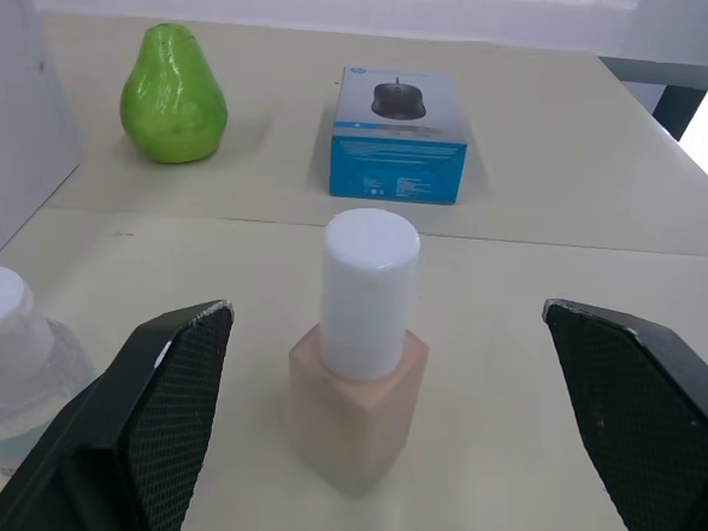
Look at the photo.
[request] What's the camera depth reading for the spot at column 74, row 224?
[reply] 27.8 centimetres
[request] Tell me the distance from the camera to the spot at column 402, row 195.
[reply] 31.0 centimetres
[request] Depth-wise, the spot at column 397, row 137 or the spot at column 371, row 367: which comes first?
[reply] The spot at column 371, row 367
